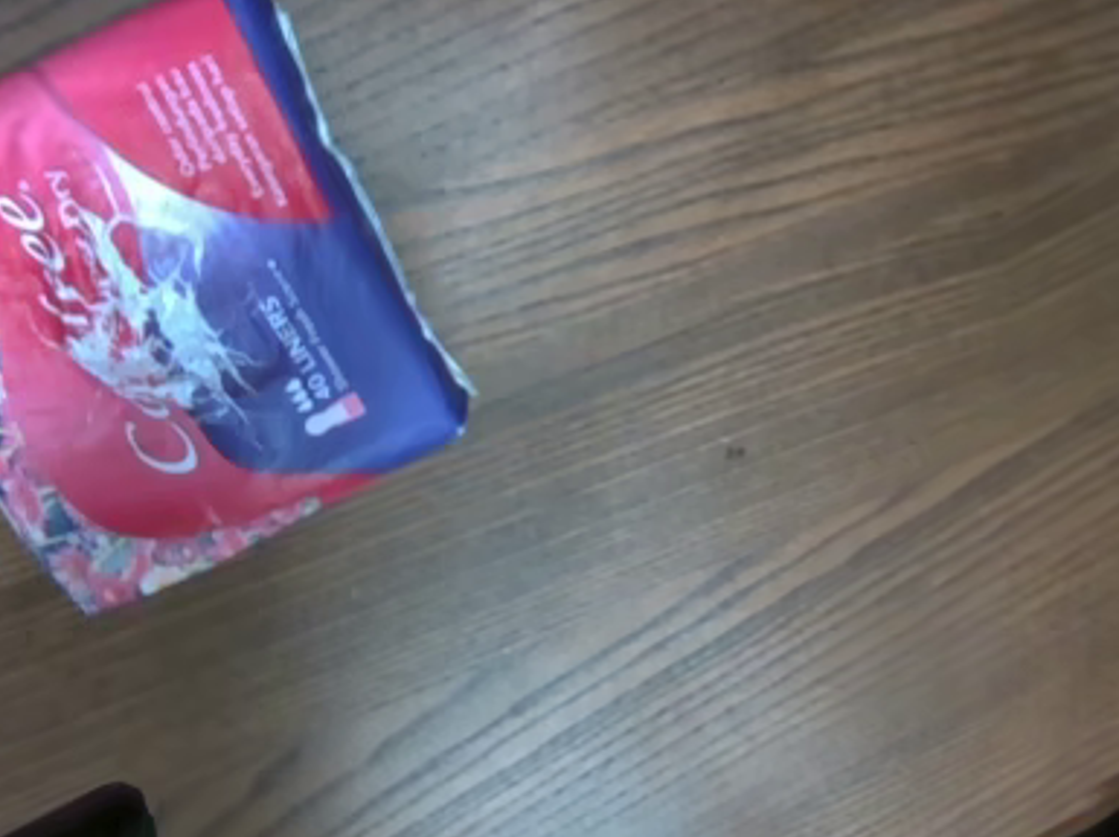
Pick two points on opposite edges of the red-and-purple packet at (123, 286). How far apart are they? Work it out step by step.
Physical size ≈ 12.5 cm
Endpoints: (17, 74), (251, 541)
Apparent size = √((251 − 17)² + (541 − 74)²) = 522 px
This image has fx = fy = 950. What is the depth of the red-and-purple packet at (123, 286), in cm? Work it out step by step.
Depth = focal length × physical size ÷ apparent size = 950 × 12.5 ÷ 522 = 22.7 cm
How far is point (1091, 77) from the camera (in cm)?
34.9
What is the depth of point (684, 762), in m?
0.381
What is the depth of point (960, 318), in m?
0.361
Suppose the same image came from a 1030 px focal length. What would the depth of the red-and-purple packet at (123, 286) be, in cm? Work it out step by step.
Depth = focal length × physical size ÷ apparent size = 1030 × 12.5 ÷ 522 = 24.7 cm
